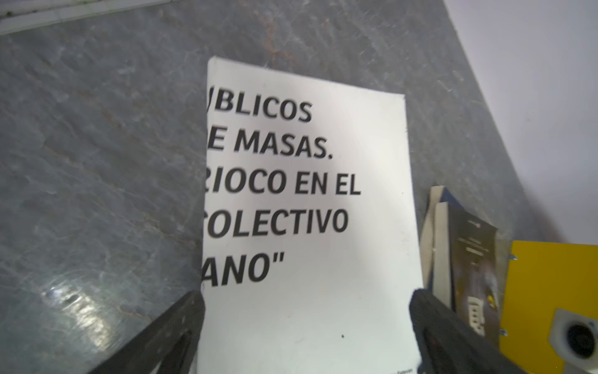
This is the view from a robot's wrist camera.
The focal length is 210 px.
Is the white book @ (307, 194) less than 21 cm from where the fingers end? -> Yep
